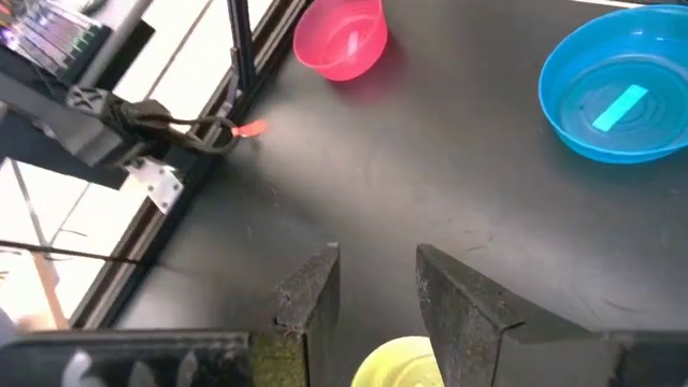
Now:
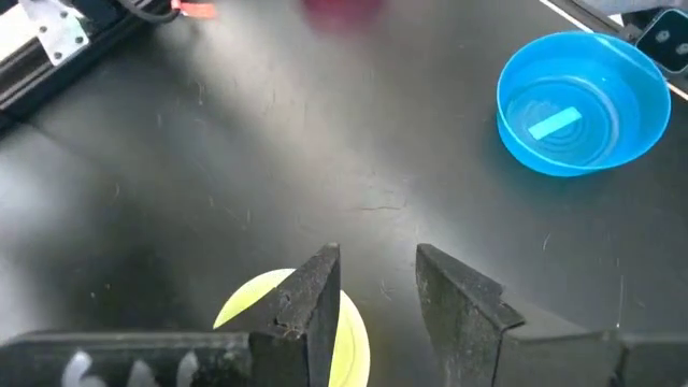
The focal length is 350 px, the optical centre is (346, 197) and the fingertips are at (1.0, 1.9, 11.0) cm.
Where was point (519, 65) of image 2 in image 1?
[556, 67]
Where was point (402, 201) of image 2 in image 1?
[487, 236]
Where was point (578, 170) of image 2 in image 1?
[662, 152]
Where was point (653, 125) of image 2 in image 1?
out of view
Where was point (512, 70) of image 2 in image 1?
[550, 75]
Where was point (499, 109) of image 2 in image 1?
[549, 119]
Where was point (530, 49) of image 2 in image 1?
[563, 49]
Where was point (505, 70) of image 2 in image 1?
[542, 79]
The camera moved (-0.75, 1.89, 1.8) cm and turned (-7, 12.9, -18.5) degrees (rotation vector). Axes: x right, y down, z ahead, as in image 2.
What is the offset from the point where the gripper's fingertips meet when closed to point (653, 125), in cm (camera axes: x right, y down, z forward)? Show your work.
Match in image 1: out of view, so can't triangulate
Estimated depth ≈ 25.4 cm
Right of the camera ≈ 22.6 cm
Down from the camera ≈ -5.3 cm
Offset = (right, down, depth) - fingertips = (22.6, -5.3, 25.4) - (1.0, 1.9, 11.0) = (21.6, -7.2, 14.4) cm
Between the fingers? no
